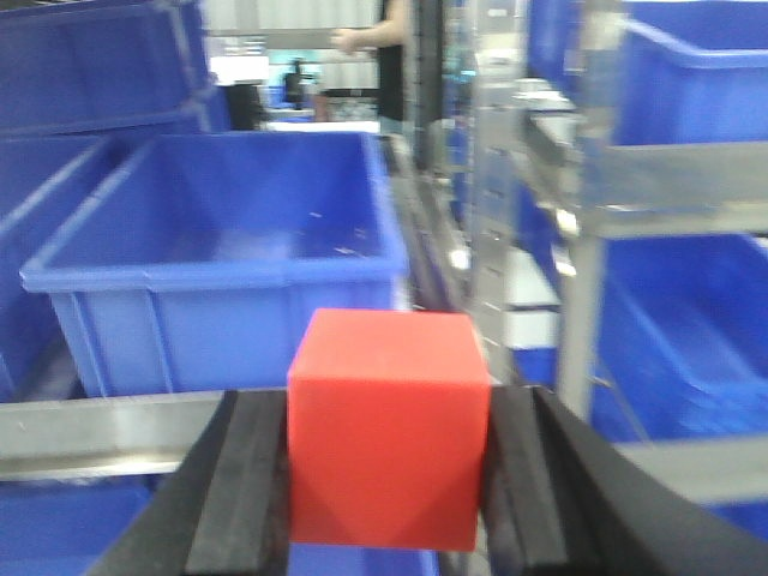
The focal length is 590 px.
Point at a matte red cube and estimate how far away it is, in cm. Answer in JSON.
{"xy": [387, 420], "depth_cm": 9.9}
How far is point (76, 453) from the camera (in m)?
0.64
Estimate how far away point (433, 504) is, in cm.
10.7
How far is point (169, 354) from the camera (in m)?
0.60
